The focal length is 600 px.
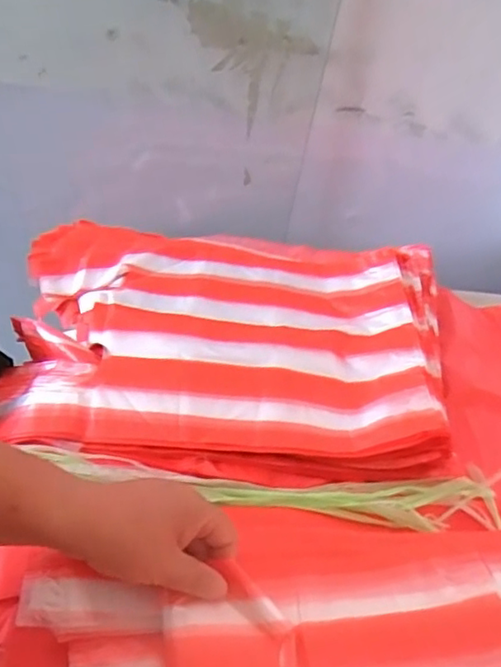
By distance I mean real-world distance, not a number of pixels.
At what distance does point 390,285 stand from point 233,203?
0.973 ft

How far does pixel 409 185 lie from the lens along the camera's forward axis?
34.82 inches

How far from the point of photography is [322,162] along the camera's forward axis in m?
0.843

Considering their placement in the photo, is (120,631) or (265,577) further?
(265,577)

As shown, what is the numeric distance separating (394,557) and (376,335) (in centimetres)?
25.6

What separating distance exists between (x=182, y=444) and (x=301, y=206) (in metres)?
0.468

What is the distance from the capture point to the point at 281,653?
400 mm

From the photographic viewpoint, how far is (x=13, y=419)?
21.44 inches

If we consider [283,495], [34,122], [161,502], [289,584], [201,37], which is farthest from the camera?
[34,122]

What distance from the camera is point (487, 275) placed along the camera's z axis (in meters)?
0.976

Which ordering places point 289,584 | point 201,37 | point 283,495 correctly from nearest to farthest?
point 289,584 → point 283,495 → point 201,37

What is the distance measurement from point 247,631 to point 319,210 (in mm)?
632

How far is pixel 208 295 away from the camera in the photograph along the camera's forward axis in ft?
2.265

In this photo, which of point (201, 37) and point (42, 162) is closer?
point (201, 37)

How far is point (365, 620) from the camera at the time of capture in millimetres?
426

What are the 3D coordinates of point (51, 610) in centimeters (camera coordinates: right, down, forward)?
(-13.7, 19.1, 40.2)

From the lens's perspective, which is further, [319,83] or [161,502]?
[319,83]

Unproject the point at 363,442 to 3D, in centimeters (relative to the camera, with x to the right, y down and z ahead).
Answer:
(10.1, 9.9, 54.8)

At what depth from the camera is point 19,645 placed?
1.368 feet

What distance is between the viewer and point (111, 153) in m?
0.861

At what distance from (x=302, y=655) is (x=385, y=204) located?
2.180 feet

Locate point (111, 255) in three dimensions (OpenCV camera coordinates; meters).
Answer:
(-0.172, -0.095, 0.734)

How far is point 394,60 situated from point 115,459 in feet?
1.892
